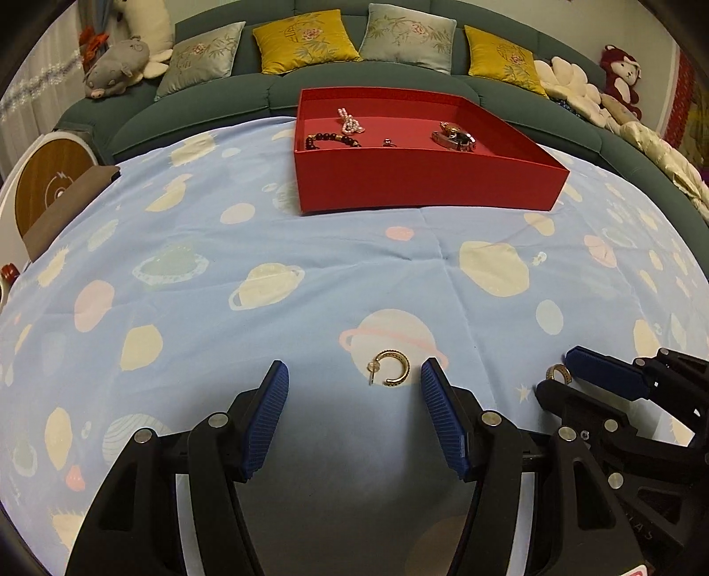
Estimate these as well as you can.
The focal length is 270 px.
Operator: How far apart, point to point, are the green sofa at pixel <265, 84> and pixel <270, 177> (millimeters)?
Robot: 786 mm
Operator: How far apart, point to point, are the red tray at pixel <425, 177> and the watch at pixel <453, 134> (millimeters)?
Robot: 191 mm
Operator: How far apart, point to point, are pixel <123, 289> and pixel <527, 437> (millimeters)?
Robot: 246 mm
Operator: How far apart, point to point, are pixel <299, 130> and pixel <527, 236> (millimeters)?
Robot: 212 mm
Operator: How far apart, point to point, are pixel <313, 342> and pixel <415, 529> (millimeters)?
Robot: 100 mm
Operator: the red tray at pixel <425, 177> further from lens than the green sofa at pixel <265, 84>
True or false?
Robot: False.
